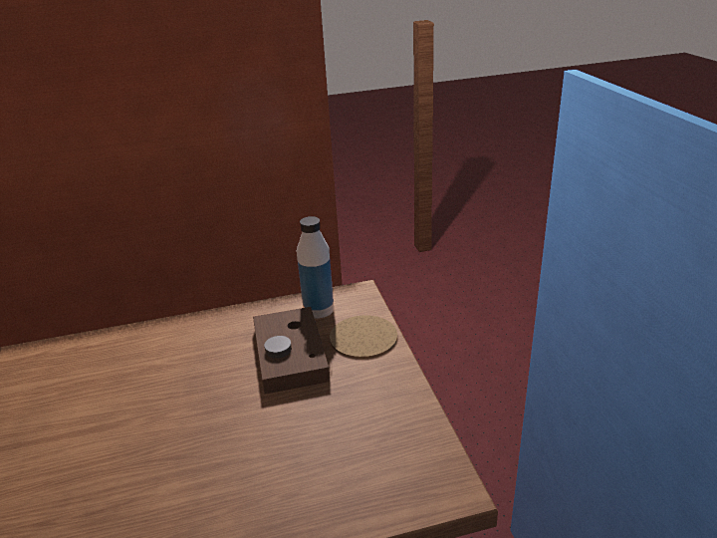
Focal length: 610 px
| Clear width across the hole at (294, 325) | 2.1 centimetres |
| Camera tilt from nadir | 59 degrees |
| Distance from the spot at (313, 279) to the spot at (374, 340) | 13.4 centimetres |
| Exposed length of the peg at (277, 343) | 1.1 centimetres |
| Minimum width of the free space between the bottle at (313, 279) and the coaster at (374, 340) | 3.1 centimetres |
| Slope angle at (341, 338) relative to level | 0 degrees |
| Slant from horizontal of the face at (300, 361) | 0 degrees |
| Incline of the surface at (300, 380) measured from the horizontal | 90 degrees |
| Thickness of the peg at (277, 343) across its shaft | 3.8 centimetres |
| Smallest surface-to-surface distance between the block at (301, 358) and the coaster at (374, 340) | 1.7 centimetres |
